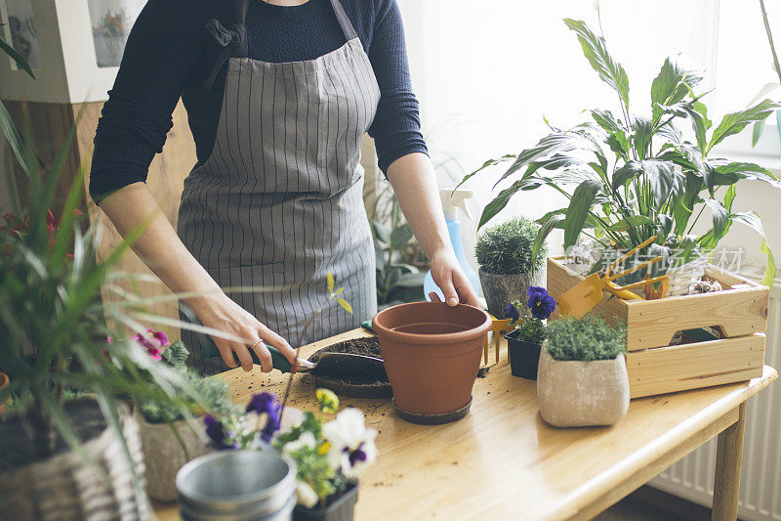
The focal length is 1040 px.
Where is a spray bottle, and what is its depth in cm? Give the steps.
Pixel: (455, 238)
Edges: (443, 301), (459, 189)
Size in the image = √((459 − 443)² + (301 − 189)²) = 113 px
Actual size ≈ 22.4 cm
Depth = focal length × actual size ÷ size in the image = 1040 × 22.4 ÷ 113 = 206.2 cm
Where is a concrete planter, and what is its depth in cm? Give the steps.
Pixel: (582, 391)
Edges: (537, 388), (628, 394)
Size in the image = √((628 − 537)² + (394 − 388)²) = 91 px
Actual size ≈ 13.1 cm
Depth = focal length × actual size ÷ size in the image = 1040 × 13.1 ÷ 91 = 149.7 cm
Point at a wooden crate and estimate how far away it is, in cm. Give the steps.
Pixel: (684, 316)
Edges: (555, 312), (762, 345)
Size in the image = √((762 − 555)² + (345 − 312)²) = 210 px
Actual size ≈ 32.9 cm
Depth = focal length × actual size ÷ size in the image = 1040 × 32.9 ÷ 210 = 162.9 cm
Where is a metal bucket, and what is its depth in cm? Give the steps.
Pixel: (236, 487)
Edges: (177, 489), (295, 486)
Size in the image = √((295 − 177)² + (489 − 486)²) = 118 px
Actual size ≈ 13.6 cm
Depth = focal length × actual size ÷ size in the image = 1040 × 13.6 ÷ 118 = 119.9 cm
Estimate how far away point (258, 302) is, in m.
1.917
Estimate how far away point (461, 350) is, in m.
1.495
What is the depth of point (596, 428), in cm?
151.6
